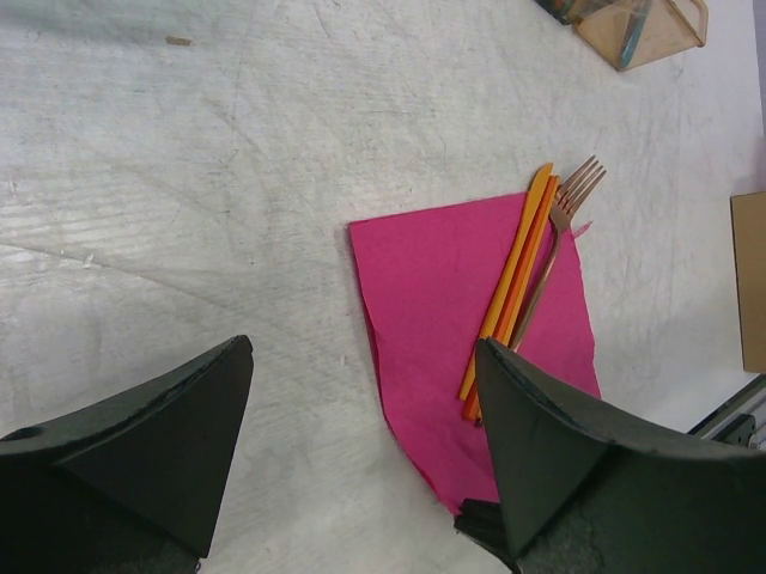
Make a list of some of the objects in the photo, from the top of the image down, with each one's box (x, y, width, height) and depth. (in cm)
1. clear plastic container: [566, 0, 143, 71], 36.7 cm
2. metal fork: [510, 155, 97, 195], 36.5 cm
3. orange chopstick: [462, 176, 98, 244], 31.5 cm
4. brown cardboard box: [731, 193, 35, 180], 52.3 cm
5. pink cloth napkin: [349, 194, 251, 319], 28.3 cm

